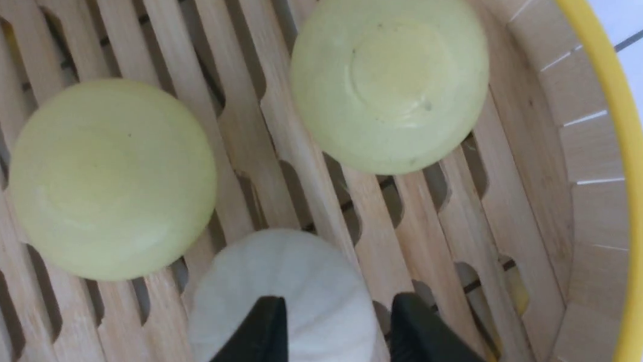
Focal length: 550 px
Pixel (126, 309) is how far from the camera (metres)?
0.165 metres.
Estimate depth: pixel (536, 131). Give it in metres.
Roughly 0.164 metres.
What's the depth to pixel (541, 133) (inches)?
Maybe 6.4 inches.
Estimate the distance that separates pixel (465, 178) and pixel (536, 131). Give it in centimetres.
Roughly 2.4 centimetres in a straight line.
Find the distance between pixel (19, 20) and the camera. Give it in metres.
Pixel (19, 20) sits about 0.164 metres away.
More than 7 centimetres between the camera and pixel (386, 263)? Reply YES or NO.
YES
